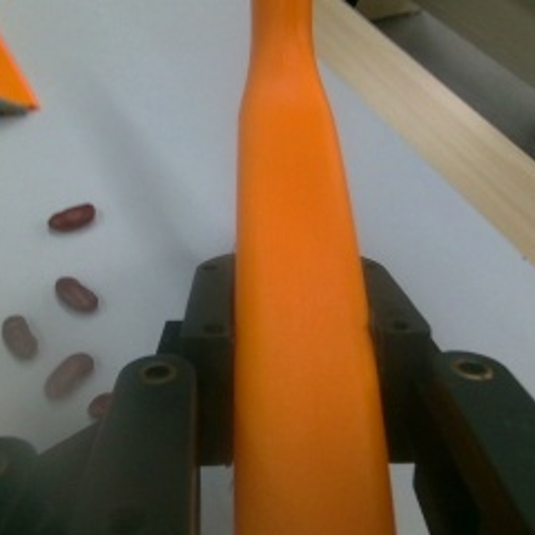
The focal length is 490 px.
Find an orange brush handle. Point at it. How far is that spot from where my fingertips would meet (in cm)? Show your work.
Where the fingertips would meet: pixel (282, 294), depth ≈ 11.2 cm
Orange brush handle: pixel (313, 475), depth ≈ 6.6 cm
Forward = object depth − fingertip depth = 6.6 − 11.2 = -4.6 cm
Right of the fingertips ≈ 0.1 cm
Down from the fingertips ≈ 2.2 cm
Total distance = √(forward² + right² + down²) = √((-4.6)² + 0.1² + 2.2²) = 5.1 cm
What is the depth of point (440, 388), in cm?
6.7
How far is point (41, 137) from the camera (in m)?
0.205
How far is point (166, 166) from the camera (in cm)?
20.8
